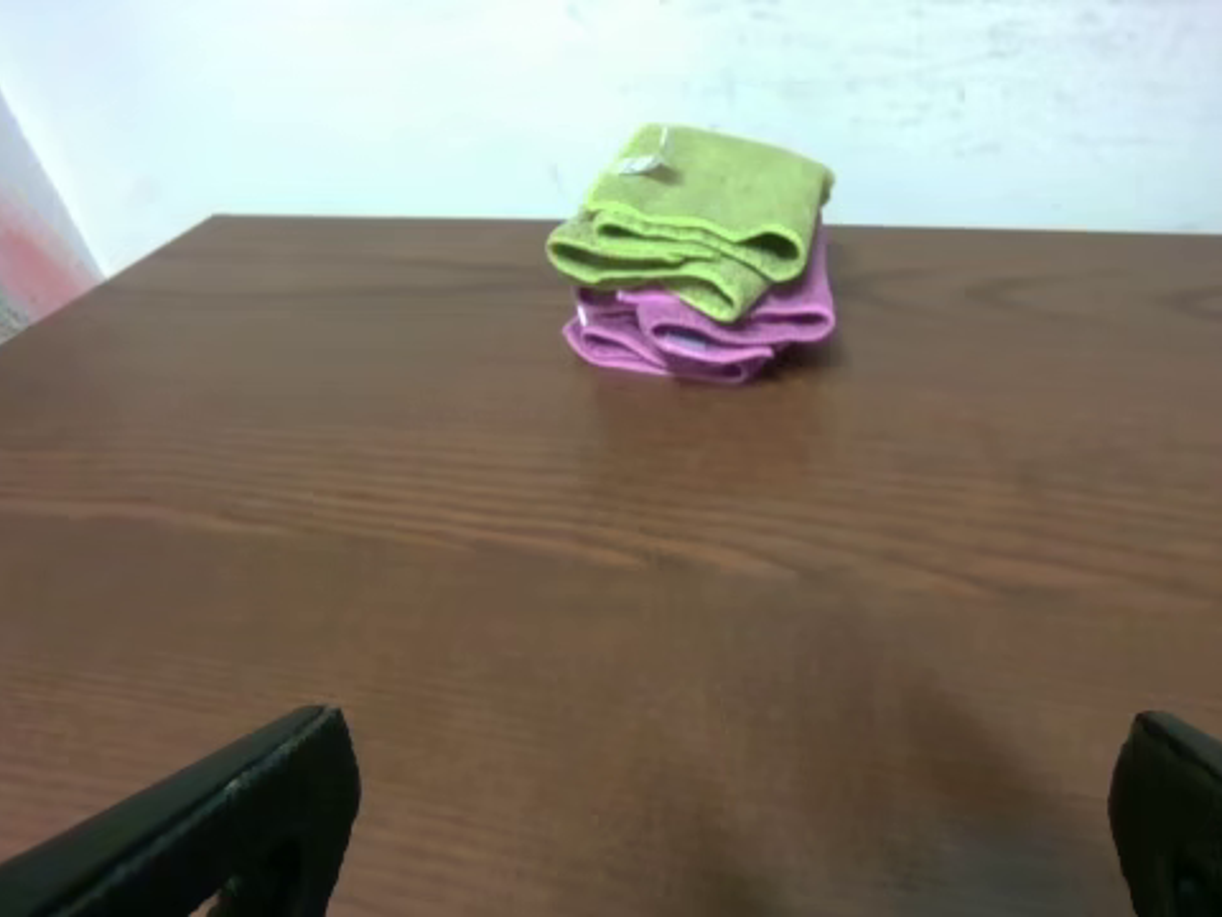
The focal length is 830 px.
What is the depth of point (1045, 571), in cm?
32.3
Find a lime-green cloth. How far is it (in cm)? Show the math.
Position in the image: (696, 227)
Opposite edges: (590, 192), (809, 250)
Size in the image = √((809 - 590)² + (250 - 192)²) = 227 px
Real size ≈ 11.5 cm
Depth = focal length × real size / size in the image = 830 × 11.5 / 227 = 42.0 cm
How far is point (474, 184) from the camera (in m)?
0.654
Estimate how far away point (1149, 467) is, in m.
0.369
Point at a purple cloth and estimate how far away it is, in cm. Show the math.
Position in the image: (637, 332)
Opposite edges: (582, 355), (829, 294)
Size in the image = √((829 - 582)² + (355 - 294)²) = 254 px
Real size ≈ 13.6 cm
Depth = focal length × real size / size in the image = 830 × 13.6 / 254 = 44.4 cm
